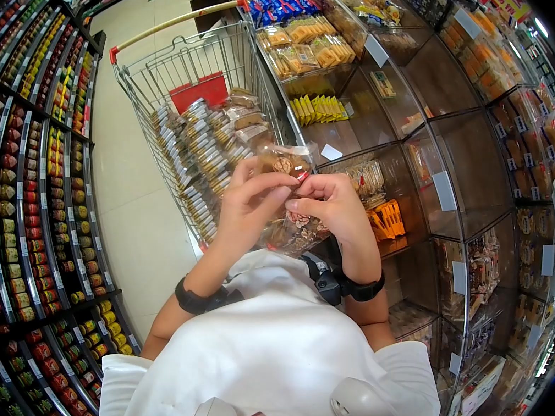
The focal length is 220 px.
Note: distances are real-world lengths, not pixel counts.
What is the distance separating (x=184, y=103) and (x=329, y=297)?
84.8 centimetres

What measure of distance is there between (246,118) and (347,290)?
24.43 inches

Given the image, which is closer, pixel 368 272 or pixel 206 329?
pixel 206 329

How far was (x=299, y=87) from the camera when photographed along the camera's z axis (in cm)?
71.7

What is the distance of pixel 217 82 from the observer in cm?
73.8

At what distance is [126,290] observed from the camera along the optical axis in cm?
121.8

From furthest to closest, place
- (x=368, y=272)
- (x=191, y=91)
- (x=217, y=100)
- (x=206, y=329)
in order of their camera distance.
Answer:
(x=217, y=100)
(x=191, y=91)
(x=368, y=272)
(x=206, y=329)

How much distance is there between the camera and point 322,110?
0.739 m

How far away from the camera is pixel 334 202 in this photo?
0.744 ft

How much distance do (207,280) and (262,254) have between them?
0.170 meters

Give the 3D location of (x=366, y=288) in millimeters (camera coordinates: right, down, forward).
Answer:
(126, 111, 273)

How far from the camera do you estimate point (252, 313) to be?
9.20 inches

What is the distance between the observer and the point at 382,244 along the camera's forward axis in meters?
0.694

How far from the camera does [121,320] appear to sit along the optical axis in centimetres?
105.1

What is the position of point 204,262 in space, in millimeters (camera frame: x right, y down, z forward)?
(-87, 66, 246)

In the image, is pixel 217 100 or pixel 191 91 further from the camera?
pixel 217 100

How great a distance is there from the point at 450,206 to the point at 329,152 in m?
0.481

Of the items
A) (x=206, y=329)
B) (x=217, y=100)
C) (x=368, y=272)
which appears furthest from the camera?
(x=217, y=100)

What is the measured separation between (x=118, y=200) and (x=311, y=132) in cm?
154.9

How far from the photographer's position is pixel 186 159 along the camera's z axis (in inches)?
26.82

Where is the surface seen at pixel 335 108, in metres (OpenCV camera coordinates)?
(0.223, -0.376, 0.749)

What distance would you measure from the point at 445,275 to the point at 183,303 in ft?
2.268
